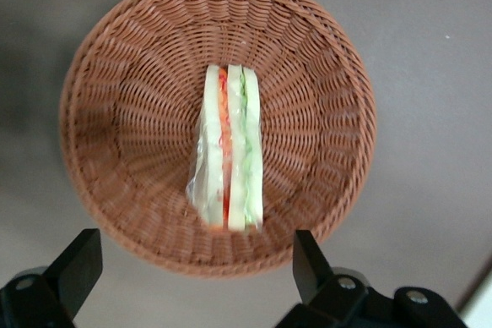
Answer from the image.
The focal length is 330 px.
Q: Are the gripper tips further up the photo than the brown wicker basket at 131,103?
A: no
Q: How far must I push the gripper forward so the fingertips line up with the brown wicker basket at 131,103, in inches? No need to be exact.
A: 7 inches
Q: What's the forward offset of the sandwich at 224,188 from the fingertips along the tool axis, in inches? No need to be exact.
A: 4 inches
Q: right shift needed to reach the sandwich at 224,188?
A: yes
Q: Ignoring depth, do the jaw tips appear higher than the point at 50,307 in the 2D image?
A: yes
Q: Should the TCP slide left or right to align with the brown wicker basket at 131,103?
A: left
